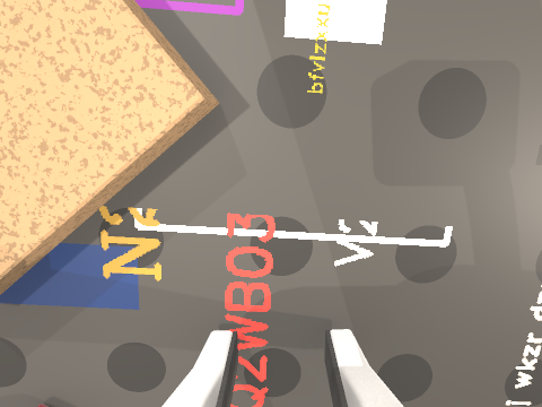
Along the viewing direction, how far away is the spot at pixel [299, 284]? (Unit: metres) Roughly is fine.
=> 0.12 m
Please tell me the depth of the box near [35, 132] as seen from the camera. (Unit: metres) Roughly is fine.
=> 0.09 m
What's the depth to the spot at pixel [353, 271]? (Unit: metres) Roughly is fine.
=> 0.12 m
